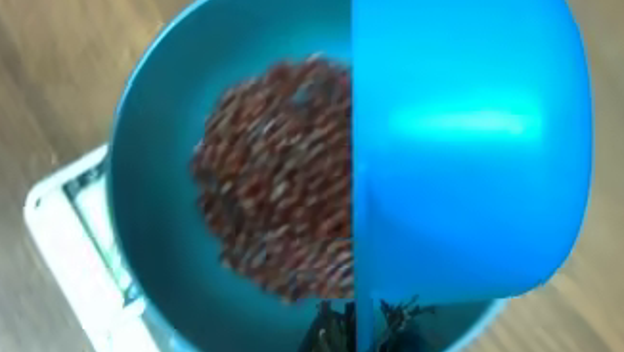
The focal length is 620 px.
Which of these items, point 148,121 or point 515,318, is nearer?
point 148,121

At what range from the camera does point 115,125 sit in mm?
240

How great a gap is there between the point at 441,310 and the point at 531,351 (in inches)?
4.61

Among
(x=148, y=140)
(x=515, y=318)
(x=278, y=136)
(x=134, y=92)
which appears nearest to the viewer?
(x=134, y=92)

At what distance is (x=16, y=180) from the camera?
337 mm

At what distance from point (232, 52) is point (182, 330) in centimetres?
12.3

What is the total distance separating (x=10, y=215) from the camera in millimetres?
336

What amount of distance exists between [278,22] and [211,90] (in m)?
0.045

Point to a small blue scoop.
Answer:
(468, 123)

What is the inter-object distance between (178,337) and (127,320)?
3.74 inches

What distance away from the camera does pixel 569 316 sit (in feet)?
1.124

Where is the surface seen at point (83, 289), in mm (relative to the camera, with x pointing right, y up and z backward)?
(-109, -54, -321)

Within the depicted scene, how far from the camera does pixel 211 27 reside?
262 mm

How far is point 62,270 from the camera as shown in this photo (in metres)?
0.321

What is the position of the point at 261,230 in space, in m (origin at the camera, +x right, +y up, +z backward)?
(-0.022, -0.024, -0.291)

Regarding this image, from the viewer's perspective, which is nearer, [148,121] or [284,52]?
[148,121]

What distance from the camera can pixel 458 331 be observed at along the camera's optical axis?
240 mm

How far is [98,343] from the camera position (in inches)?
12.59
